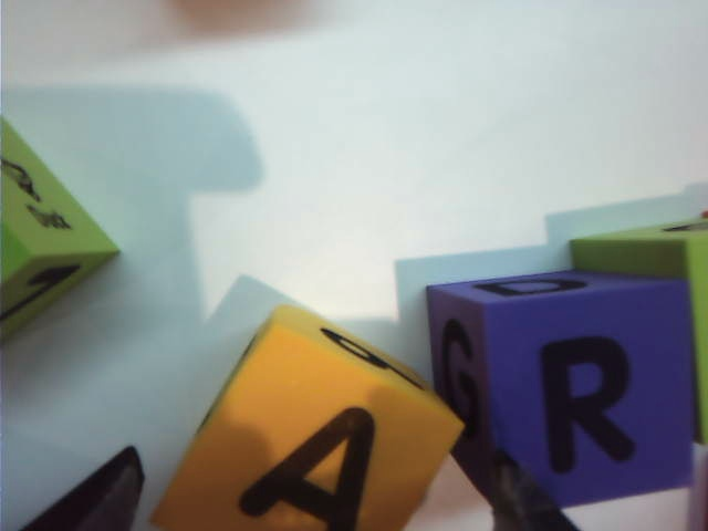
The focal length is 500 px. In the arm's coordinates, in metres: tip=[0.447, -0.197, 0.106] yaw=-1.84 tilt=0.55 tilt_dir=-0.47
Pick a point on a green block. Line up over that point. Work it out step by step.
Green block: pixel (52, 243)
Going straight down, the gripper lands at: (312, 448)
Gap right in the picture ≈ -0.057 m
Gap up in the picture ≈ 0.041 m
Picture right, in the arm's axes = (cos(yaw), sin(yaw)) = (cos(-1.84), sin(-1.84)) = (-0.266, -0.964)
Picture up, in the arm's axes = (-sin(yaw), cos(yaw)) = (0.964, -0.266)
Move = gap right × picture right + gap up × picture up = -0.057 × (-0.266, -0.964) + 0.041 × (0.964, -0.266) = (0.055, 0.044) m
New position = tip + move = (0.447, -0.197) + (0.055, 0.044) = (0.502, -0.153) m
Length of the move = √(0.055² + 0.044²) = 0.070 m
Already lined up (within 0.02 m)? 0.070 ≥ 0.02, so no
